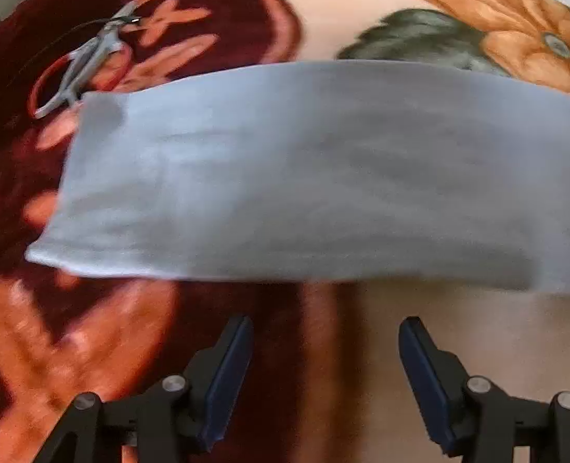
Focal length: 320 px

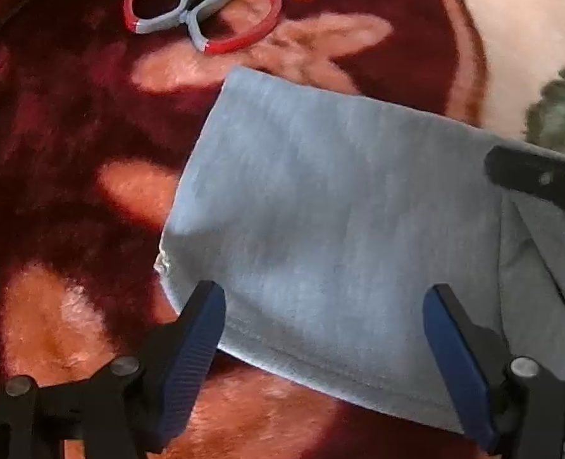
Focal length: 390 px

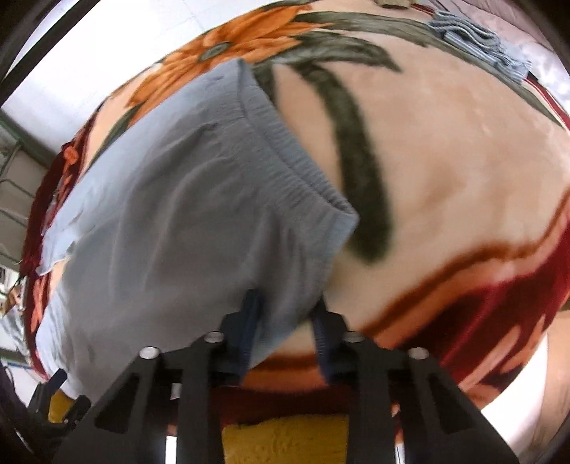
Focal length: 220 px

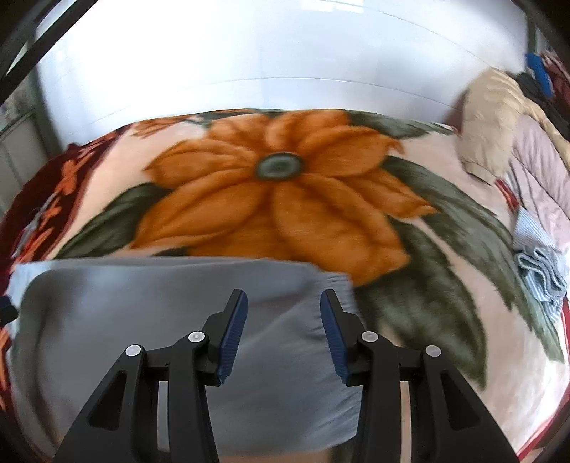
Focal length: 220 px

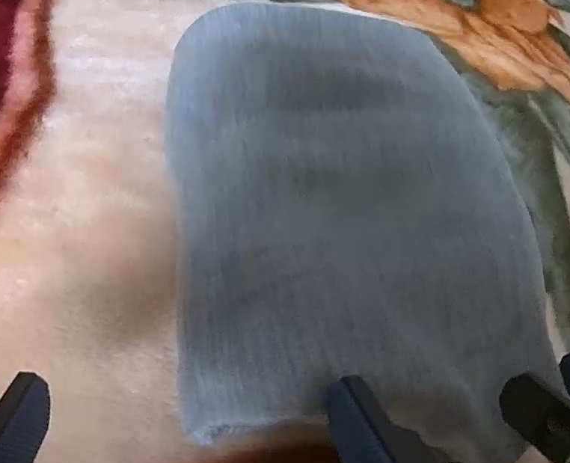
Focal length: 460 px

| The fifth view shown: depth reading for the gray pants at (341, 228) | 16.1 cm |
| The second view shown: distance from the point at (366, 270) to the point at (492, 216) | 7.5 cm |
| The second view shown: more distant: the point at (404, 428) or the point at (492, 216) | the point at (492, 216) |
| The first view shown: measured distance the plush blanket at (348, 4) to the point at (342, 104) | 20.1 cm |
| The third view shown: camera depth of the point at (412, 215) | 11.4 cm |
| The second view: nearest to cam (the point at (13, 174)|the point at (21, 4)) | the point at (13, 174) |
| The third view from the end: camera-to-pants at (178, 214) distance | 13.7 cm |
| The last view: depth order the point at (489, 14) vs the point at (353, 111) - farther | the point at (489, 14) |
